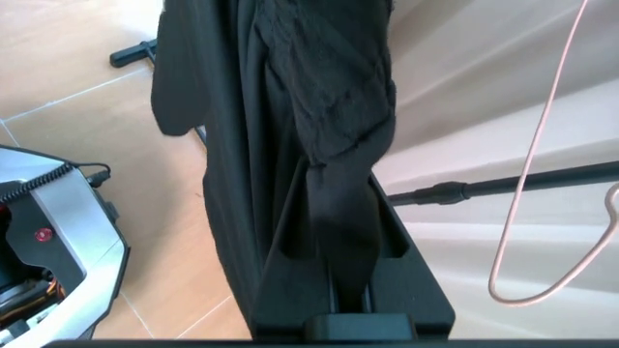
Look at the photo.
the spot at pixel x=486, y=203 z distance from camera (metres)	0.70
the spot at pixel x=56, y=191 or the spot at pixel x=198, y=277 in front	spot at pixel x=56, y=191
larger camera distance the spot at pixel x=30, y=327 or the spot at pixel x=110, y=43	spot at pixel x=110, y=43
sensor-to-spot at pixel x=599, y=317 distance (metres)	0.63
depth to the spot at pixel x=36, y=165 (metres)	0.69
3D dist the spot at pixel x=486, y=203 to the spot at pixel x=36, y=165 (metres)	1.01
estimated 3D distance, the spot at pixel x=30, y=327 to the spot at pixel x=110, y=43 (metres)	0.85
